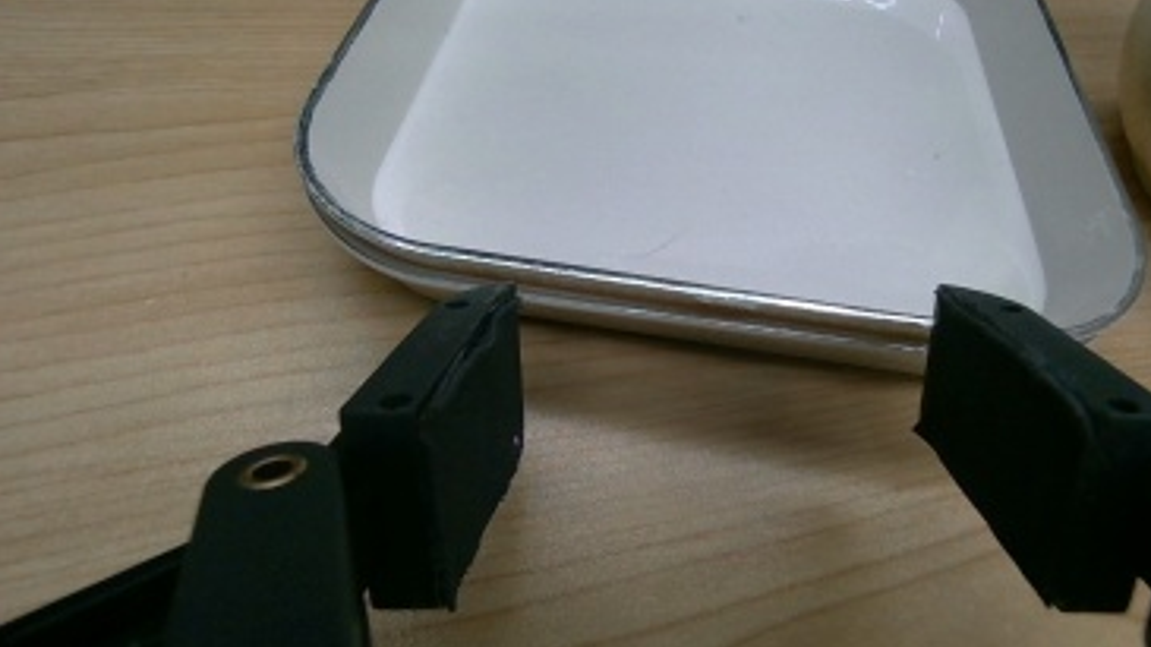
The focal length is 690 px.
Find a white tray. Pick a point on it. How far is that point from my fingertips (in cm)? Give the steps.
Where the fingertips would meet: pixel (718, 340), depth ~ 11.4 cm
White tray: pixel (717, 124), depth ~ 15.7 cm
Ahead = object depth - fingertip depth = 15.7 - 11.4 = 4.3 cm
Right of the fingertips ~ 0.4 cm
Down from the fingertips ~ -4.6 cm
Straight-line distance = sqrt(ahead**2 + right**2 + down**2) = sqrt(4.3**2 + 0.4**2 + (-4.6)**2) = 6.3 cm
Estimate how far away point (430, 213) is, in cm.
13.3
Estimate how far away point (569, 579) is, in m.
0.104
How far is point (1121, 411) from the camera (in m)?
0.066
